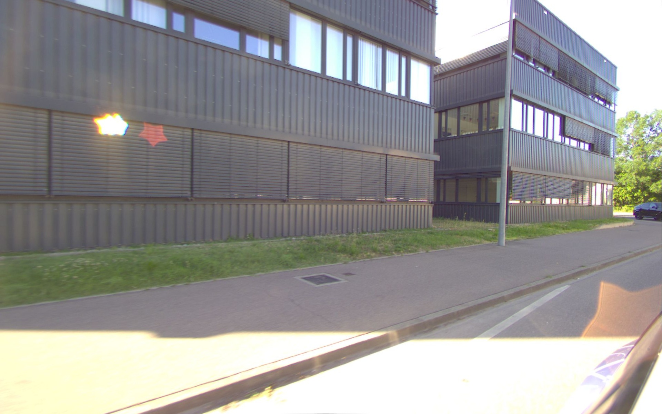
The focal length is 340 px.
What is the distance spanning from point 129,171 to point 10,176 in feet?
5.94

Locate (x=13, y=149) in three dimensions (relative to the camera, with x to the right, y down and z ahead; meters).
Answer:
(-5.47, -0.91, 5.99)

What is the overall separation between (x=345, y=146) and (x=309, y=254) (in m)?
3.98

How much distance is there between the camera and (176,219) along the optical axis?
25.2 feet

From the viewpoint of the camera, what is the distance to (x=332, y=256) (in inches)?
300

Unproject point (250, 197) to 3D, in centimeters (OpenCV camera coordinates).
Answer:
(-192, -15, 861)

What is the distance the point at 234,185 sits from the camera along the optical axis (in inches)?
329

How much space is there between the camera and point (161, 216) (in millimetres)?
7492

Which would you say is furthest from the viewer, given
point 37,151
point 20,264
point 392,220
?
point 392,220

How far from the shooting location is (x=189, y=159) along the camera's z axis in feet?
25.3

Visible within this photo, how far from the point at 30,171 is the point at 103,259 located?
6.80 feet

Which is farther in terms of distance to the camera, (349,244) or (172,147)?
(349,244)

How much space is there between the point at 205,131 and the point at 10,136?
133 inches

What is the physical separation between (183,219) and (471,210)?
15129 mm

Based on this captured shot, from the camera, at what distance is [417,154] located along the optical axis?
1217 cm

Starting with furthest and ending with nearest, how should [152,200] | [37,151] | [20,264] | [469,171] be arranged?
[469,171] > [152,200] > [37,151] > [20,264]

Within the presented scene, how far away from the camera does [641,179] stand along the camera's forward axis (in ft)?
151

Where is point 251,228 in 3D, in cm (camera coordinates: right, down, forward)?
(-190, 62, 871)

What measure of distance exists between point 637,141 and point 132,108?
6389cm

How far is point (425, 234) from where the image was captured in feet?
35.7

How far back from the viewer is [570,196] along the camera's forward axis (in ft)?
68.0

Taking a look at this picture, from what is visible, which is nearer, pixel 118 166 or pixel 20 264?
pixel 20 264

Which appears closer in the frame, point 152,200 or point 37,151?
point 37,151
